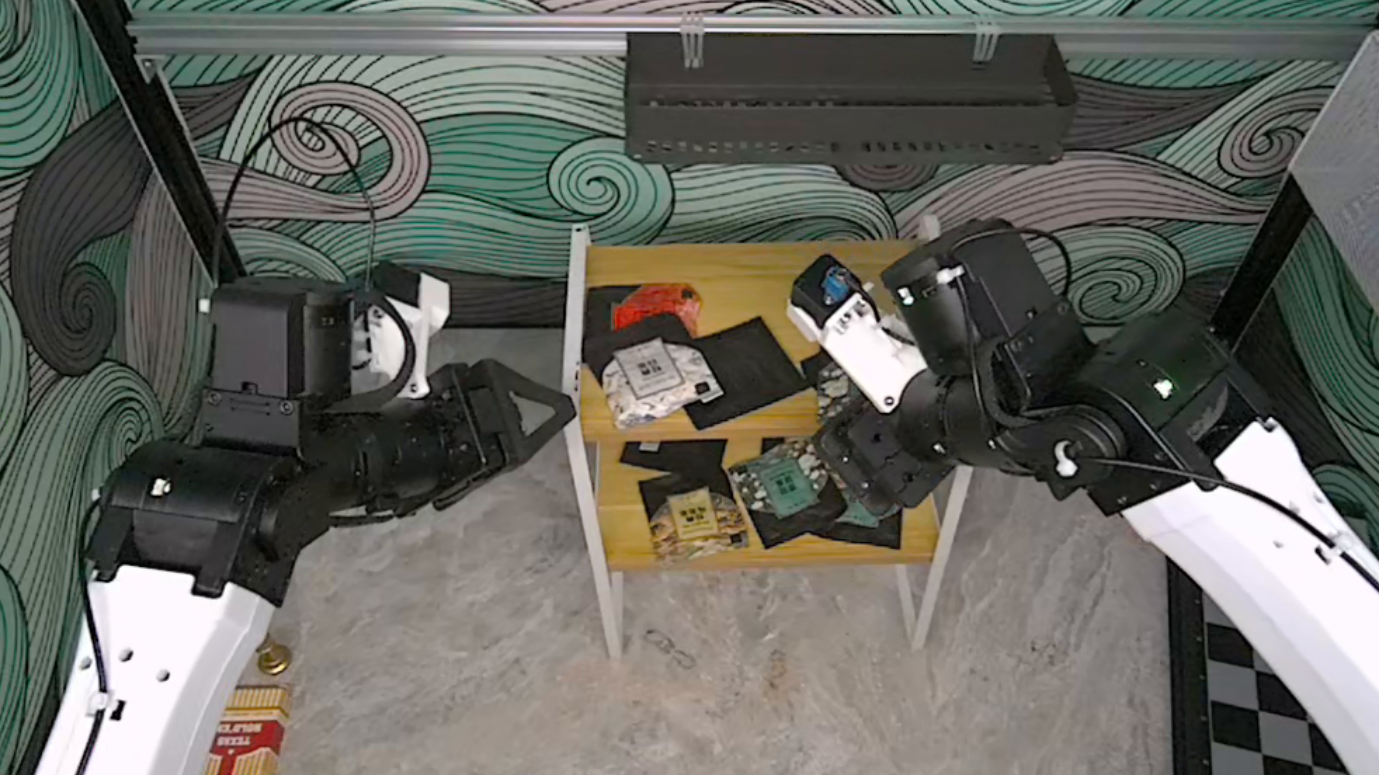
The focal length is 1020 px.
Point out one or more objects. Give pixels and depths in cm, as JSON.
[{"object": "black wire mesh basket", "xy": [707, 97], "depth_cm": 97.1}, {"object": "black barcode tea bag", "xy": [687, 472], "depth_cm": 90.1}]
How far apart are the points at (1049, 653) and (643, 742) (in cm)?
39.1
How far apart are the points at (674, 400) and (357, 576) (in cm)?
47.7
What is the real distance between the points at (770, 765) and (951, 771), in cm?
15.8
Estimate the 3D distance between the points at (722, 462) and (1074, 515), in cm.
41.5
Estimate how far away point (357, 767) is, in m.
0.896
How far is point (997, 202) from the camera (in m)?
1.150
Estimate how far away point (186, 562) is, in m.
0.437
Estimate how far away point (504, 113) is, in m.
1.066
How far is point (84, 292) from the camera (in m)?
0.943
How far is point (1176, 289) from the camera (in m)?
1.250
